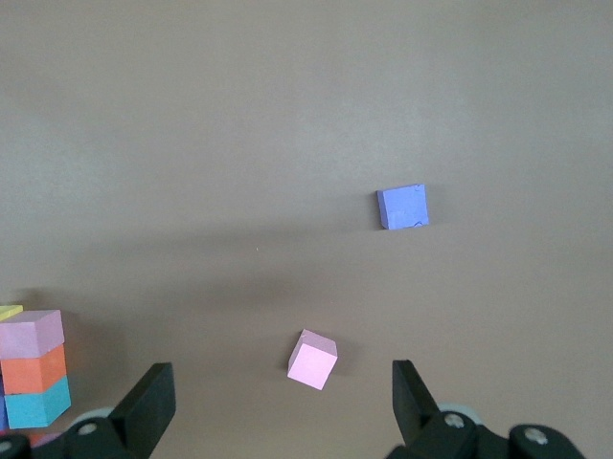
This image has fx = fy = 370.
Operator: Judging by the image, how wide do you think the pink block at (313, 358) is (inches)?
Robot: 2.6 in wide.
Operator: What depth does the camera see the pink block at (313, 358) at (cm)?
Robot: About 57.2 cm.
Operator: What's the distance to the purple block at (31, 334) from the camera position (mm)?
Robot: Roughly 578 mm from the viewpoint.
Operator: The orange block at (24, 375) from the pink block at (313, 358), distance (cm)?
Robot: My estimate is 46.3 cm.
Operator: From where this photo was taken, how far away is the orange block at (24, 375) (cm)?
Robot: 58.6 cm.
